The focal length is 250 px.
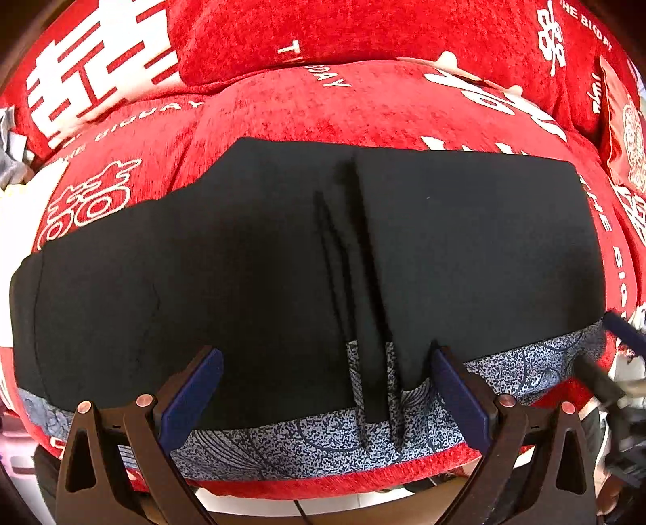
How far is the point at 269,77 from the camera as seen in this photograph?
10.55 inches

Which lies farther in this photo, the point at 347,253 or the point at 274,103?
the point at 274,103

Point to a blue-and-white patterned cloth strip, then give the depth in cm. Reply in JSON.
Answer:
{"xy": [306, 440], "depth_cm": 10.1}

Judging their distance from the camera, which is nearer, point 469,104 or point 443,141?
point 443,141

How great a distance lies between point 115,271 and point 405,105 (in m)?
0.313

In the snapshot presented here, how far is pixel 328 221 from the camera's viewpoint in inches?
5.05

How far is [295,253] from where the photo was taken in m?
0.125

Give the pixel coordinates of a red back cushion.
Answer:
[384,28]

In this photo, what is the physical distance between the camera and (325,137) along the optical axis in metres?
0.187

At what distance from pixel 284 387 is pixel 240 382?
0.022m

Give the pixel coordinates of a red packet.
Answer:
(622,133)

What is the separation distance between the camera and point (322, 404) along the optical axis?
10.6cm

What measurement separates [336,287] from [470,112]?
0.314 metres

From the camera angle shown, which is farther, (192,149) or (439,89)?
(439,89)

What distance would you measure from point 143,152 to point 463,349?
358 millimetres

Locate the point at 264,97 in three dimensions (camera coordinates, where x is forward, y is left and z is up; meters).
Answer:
(0.235, 0.072, 0.211)

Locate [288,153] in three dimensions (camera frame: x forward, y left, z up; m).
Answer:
(0.143, 0.023, 0.077)

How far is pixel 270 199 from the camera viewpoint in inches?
5.25

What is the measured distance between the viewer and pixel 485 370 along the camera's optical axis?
102 millimetres

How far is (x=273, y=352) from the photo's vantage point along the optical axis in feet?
0.369
